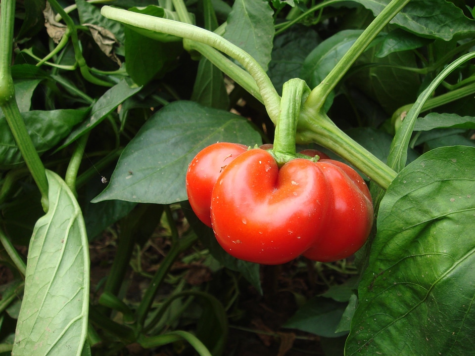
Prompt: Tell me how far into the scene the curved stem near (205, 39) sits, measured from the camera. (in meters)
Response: 0.271 m, roughly.

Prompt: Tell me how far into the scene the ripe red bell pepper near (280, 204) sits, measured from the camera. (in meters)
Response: 0.238 m, roughly.

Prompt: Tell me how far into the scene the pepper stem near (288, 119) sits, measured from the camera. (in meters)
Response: 0.255 m, roughly.

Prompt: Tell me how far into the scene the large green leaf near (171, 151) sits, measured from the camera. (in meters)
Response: 0.305 m, roughly.

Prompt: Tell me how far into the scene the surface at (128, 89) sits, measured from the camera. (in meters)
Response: 0.326 m, roughly.

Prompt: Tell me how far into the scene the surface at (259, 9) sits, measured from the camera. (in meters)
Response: 0.309 m, roughly.

